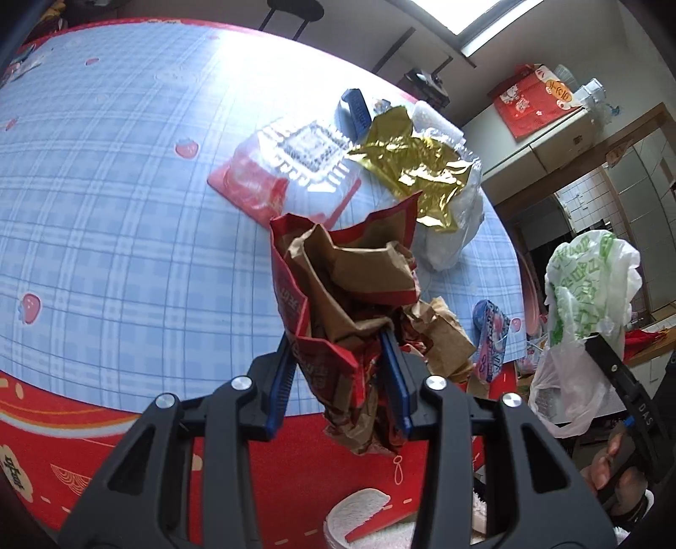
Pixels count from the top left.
Question: As seen in the photo, which lies farther from the camera: the spot at (x=355, y=89) or the gold foil wrapper @ (x=414, y=165)?
Answer: the spot at (x=355, y=89)

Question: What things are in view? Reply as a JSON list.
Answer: ["crumpled red and brown paper bag", "gold foil wrapper", "clear and pink plastic packaging", "white and green plastic bag", "blue plaid tablecloth", "black grippers", "red bag", "stool", "hand"]

Question: I'm wondering how far the spot at (x=441, y=104) is from the gold foil wrapper @ (x=414, y=165). I need it in millimeters.
Answer: approximately 1157 millimeters

Question: I'd like the distance from the camera to the spot at (x=544, y=242). I need it in millimeters.
Answer: approximately 2535 millimeters

Question: Determine whether the spot at (x=257, y=424) is located at a distance greater than 100 millimeters from the camera. (Y/N)
Answer: N

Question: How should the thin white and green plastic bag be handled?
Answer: Grip it gently by its gathered top so the thin plastic doesn't tear.

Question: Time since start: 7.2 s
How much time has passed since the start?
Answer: 7.2 s

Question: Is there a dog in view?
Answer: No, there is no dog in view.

